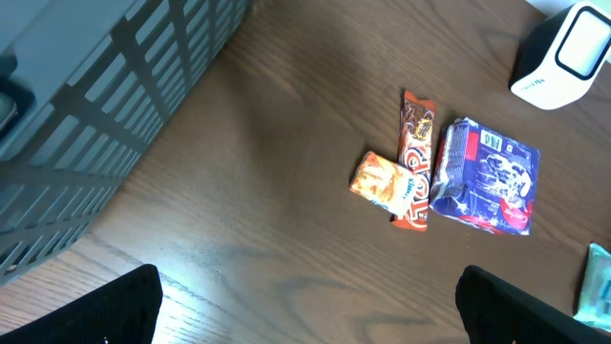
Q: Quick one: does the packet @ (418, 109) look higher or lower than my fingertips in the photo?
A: higher
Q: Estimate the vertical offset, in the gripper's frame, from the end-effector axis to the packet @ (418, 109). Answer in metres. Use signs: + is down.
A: 0.032
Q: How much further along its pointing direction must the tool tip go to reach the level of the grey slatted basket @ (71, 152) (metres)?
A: 0.088
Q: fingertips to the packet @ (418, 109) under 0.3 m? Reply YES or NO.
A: NO
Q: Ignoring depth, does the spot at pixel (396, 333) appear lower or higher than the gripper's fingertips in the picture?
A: lower
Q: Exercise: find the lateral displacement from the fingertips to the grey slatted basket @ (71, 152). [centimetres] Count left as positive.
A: 13.2
